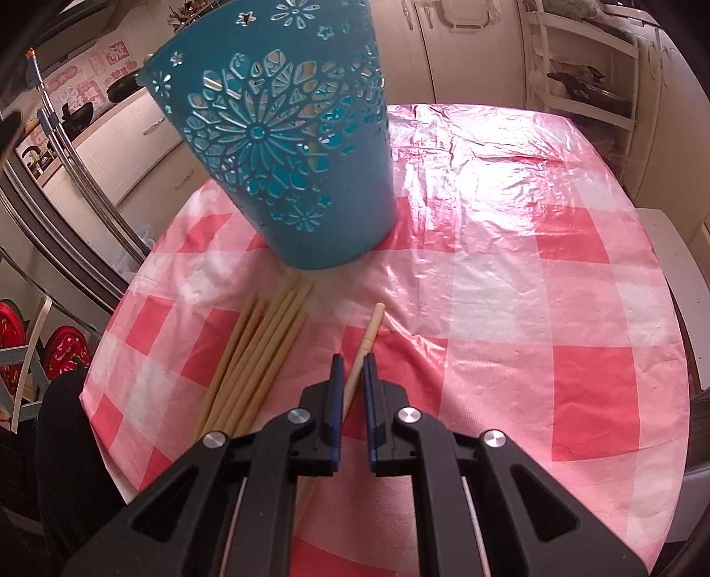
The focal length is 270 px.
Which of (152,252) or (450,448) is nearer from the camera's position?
(450,448)

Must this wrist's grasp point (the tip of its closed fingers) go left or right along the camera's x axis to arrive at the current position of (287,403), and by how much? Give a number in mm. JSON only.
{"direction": "left", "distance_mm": 35}

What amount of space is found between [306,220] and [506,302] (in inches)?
4.51

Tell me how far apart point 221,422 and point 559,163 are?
32.9 cm

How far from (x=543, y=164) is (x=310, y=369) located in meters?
0.253

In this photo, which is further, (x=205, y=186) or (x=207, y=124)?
(x=205, y=186)

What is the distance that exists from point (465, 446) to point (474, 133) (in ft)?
0.936

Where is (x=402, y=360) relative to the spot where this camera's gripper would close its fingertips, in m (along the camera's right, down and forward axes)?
(0.022, -0.007, -0.003)

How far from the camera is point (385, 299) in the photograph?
0.148 m

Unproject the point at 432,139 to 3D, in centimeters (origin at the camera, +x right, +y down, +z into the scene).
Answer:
(8.1, -16.3, 23.9)

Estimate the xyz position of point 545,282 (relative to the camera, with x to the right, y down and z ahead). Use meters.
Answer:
(0.107, -0.008, 0.125)

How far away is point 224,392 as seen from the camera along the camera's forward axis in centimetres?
13.8

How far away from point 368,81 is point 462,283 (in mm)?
115

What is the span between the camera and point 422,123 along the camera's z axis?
267 mm

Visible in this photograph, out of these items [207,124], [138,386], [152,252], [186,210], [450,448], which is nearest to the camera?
[450,448]

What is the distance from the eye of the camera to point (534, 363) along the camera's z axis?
0.105 metres

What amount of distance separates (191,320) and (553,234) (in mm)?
266

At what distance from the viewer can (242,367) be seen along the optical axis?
144mm

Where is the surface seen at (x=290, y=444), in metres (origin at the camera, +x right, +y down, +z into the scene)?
(-0.018, 0.042, 0.068)

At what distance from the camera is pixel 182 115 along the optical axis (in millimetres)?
83

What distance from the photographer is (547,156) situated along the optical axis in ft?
0.607

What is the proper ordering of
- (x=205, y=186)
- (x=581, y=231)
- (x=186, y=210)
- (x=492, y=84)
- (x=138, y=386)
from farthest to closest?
(x=492, y=84) → (x=205, y=186) → (x=186, y=210) → (x=138, y=386) → (x=581, y=231)

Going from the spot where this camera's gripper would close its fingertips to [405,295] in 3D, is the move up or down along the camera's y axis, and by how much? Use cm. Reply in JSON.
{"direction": "up", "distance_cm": 3.7}

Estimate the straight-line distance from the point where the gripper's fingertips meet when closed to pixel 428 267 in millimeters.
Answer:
72

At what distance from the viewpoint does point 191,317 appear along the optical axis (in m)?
0.185

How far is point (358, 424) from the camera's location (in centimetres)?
11.3

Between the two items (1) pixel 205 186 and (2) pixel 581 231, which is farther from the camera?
(1) pixel 205 186
